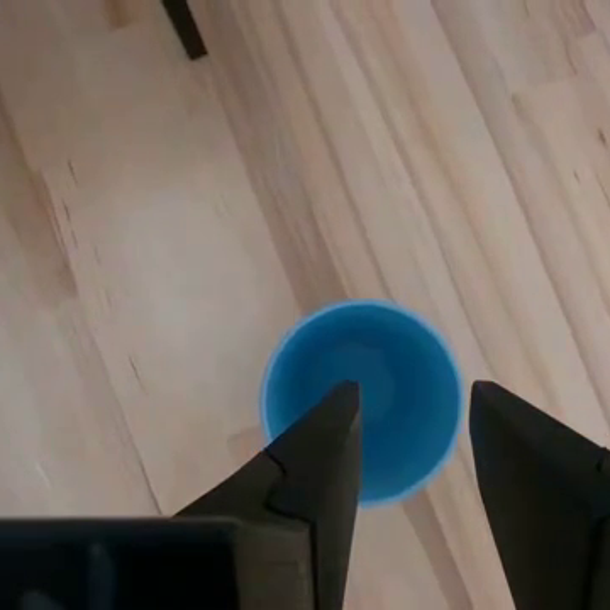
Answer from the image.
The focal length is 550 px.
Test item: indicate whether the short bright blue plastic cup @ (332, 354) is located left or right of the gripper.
It's left for the short bright blue plastic cup @ (332, 354).

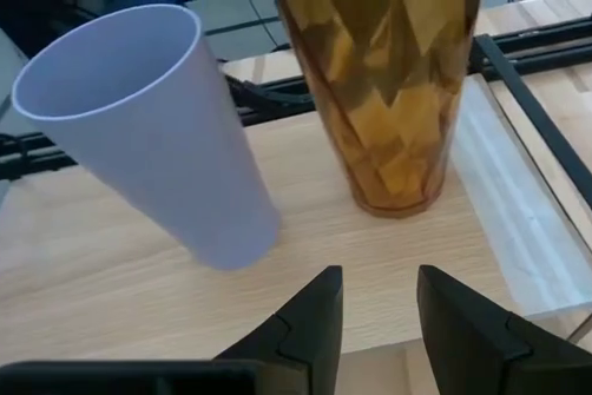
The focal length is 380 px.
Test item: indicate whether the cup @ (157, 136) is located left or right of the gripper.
It's left for the cup @ (157, 136).

